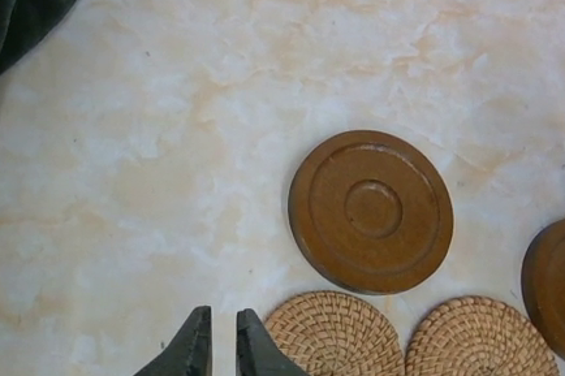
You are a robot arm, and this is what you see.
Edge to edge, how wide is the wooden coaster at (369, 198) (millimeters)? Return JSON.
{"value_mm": 109}
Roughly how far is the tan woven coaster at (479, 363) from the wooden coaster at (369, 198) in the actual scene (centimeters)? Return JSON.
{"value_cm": 12.6}
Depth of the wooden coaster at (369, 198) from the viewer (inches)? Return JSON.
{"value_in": 13.0}
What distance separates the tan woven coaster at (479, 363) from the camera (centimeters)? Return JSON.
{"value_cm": 31.9}
